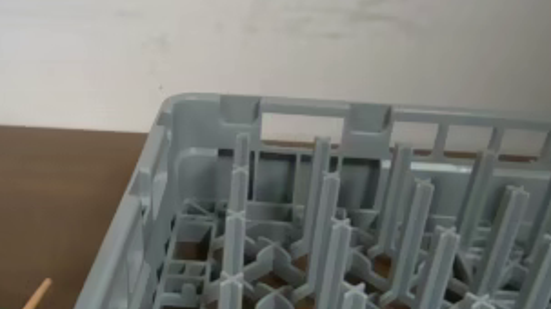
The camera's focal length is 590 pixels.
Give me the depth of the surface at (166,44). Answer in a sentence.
Seen from the camera, the surface at (166,44) lies at a depth of 58.3 cm.
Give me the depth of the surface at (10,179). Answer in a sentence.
Seen from the camera, the surface at (10,179) lies at a depth of 50.3 cm.
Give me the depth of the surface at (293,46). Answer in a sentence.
Seen from the camera, the surface at (293,46) lies at a depth of 59.2 cm.
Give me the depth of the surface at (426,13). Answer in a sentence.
Seen from the camera, the surface at (426,13) lies at a depth of 58.6 cm.
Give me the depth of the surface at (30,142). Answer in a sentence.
Seen from the camera, the surface at (30,142) lies at a depth of 57.2 cm.
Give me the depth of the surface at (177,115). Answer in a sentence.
Seen from the camera, the surface at (177,115) lies at a depth of 42.4 cm.
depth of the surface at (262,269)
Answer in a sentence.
The range from the camera to the surface at (262,269) is 39.6 cm.
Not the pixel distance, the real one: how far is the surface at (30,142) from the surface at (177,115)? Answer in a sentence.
The estimated distance from the surface at (177,115) to the surface at (30,142) is 23.1 cm.
